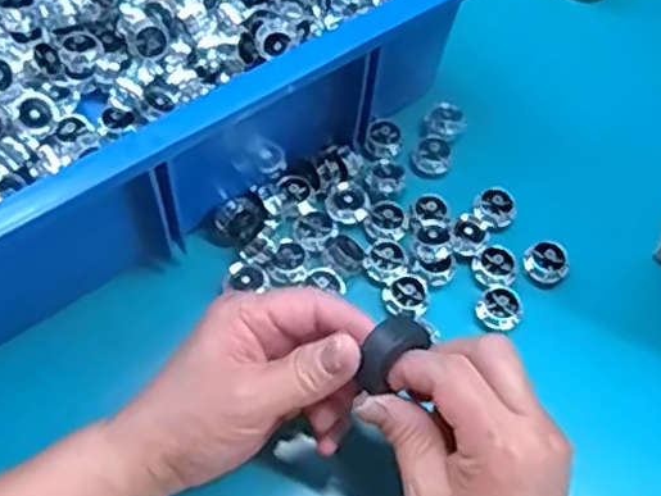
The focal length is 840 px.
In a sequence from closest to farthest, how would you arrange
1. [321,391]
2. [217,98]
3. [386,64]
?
[321,391]
[217,98]
[386,64]

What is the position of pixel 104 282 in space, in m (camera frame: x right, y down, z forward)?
(-0.123, 0.019, 0.460)

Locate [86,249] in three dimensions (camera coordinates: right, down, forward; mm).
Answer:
(-129, 1, 449)

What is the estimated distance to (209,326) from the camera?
37.6 centimetres

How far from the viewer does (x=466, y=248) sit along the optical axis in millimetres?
475

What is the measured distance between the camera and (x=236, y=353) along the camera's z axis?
0.371m

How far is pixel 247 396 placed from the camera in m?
0.350

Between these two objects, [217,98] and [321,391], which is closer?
[321,391]

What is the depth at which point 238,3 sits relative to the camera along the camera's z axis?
527mm

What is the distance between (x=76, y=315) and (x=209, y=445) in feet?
0.462

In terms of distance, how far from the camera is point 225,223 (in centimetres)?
46.9

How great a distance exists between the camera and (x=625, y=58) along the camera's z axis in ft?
1.969

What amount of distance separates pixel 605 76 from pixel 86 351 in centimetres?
39.2

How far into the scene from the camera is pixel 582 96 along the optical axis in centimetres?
57.5

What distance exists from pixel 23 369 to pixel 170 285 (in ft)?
0.293

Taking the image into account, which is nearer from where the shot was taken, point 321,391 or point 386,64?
point 321,391

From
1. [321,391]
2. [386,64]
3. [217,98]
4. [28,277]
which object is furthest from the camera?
[386,64]

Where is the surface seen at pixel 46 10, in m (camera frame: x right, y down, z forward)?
(-0.171, -0.143, 0.518)

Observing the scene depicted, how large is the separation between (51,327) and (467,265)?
0.761 ft

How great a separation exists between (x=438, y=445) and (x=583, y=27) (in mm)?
379

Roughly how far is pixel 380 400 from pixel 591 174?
260mm

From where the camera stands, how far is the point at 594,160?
546mm
